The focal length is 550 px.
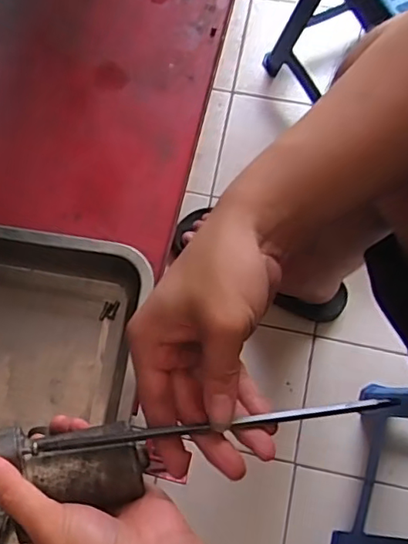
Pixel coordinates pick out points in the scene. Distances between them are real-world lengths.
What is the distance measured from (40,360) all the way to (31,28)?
1.250 feet

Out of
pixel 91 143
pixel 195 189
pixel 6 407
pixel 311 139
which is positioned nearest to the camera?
pixel 311 139

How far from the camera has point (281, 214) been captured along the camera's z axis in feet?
1.120

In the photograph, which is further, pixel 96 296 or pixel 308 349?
pixel 308 349

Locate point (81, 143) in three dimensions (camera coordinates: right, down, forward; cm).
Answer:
(-13.1, -13.4, 58.9)

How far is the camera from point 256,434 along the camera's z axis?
12.83 inches

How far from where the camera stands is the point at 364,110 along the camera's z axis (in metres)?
0.344

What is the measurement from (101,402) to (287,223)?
26.8 cm

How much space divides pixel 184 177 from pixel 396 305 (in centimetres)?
25.7

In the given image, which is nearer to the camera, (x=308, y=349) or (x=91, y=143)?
(x=91, y=143)

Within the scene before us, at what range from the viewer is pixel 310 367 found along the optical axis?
875mm

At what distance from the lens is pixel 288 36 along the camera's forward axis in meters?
0.980

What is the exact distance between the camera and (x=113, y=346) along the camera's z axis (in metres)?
0.527

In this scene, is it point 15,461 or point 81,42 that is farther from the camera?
point 81,42

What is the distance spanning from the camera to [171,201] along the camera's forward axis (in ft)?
1.969

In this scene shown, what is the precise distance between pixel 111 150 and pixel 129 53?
0.120 metres

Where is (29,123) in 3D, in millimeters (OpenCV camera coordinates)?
(-186, -156, 585)

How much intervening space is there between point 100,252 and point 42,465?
24.2cm

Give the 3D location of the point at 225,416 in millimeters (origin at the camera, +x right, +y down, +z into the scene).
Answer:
(12, 85, 322)

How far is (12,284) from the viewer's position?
1.742ft

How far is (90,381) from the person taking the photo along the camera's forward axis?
1.689ft

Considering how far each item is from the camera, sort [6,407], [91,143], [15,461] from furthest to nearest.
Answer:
[91,143], [6,407], [15,461]

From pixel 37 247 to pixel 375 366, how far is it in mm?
578
